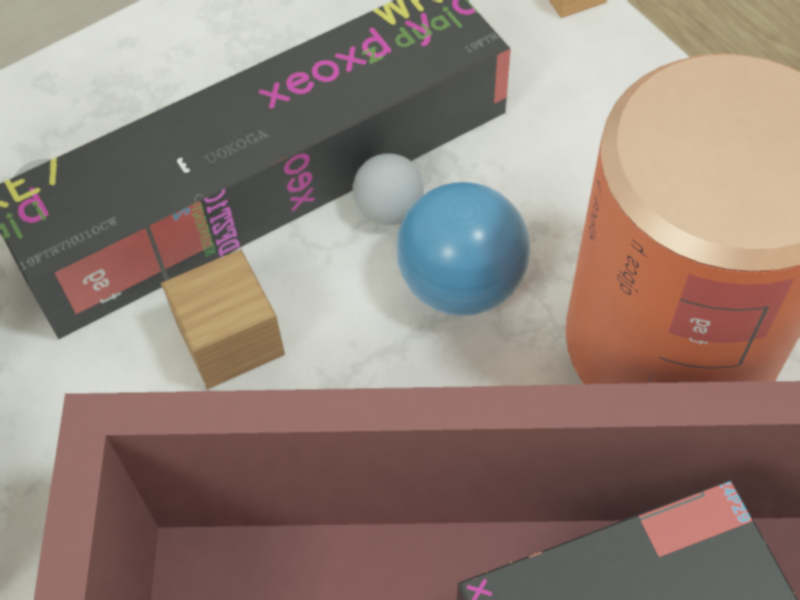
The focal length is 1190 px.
Find the depth of the surface at column 615, row 548.
Depth: 30.7 cm.
What's the z-distance of the block seen at column 224, row 318 from the camera?
Roughly 39.2 cm.
What depth would a depth sensor at the camera report for the ball seen at column 387, row 188?
I'd estimate 42.4 cm.
